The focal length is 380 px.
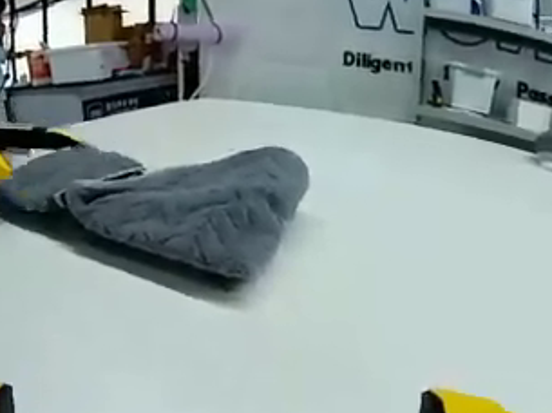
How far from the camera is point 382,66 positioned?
2.557 metres

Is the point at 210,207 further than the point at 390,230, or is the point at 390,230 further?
the point at 390,230

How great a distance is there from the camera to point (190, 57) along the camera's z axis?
107.86 inches

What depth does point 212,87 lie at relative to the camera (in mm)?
2986

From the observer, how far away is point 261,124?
878 millimetres

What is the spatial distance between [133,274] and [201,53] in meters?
2.940

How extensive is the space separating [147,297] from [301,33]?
9.077ft

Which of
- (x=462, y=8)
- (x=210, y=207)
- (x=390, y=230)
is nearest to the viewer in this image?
(x=210, y=207)

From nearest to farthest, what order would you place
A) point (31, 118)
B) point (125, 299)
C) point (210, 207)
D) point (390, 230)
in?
point (125, 299)
point (210, 207)
point (390, 230)
point (31, 118)

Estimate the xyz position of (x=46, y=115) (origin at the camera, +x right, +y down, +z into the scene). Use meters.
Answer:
(-1.573, -0.652, 2.256)

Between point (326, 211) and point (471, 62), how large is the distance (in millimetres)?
2482

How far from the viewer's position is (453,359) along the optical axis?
218mm

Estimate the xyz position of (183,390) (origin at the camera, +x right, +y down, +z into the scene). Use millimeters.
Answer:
(-47, 100, 186)

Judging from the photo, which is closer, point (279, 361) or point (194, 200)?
point (279, 361)

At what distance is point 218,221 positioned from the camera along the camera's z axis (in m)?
0.283

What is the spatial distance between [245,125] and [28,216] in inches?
22.40

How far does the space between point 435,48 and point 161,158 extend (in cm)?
240.5

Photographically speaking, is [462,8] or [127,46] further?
[127,46]

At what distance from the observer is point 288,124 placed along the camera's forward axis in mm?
908

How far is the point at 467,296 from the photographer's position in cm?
28.5

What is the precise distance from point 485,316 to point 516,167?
619 mm

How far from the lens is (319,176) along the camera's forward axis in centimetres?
54.5

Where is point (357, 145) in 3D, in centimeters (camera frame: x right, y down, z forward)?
(16.2, -11.8, 73.8)
